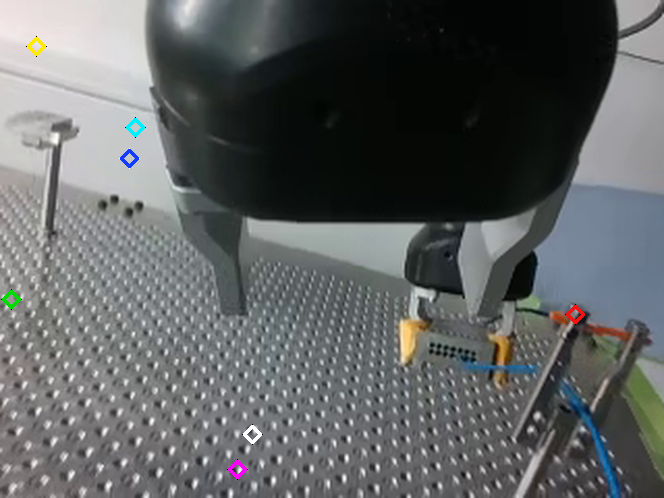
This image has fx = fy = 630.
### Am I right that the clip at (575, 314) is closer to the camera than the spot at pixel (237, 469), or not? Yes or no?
Yes.

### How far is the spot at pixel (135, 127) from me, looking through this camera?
Roughly 118.3cm.

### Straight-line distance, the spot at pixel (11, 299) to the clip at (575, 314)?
Roughly 39.6cm.

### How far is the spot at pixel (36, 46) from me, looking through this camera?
Roughly 127.2cm.

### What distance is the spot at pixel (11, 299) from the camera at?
Roughly 46.2cm.

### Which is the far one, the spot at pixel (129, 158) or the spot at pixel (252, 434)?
The spot at pixel (129, 158).

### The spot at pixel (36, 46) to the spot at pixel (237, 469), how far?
Roughly 119.3cm.

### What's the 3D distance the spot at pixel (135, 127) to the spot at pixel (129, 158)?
Roughly 6.2cm.

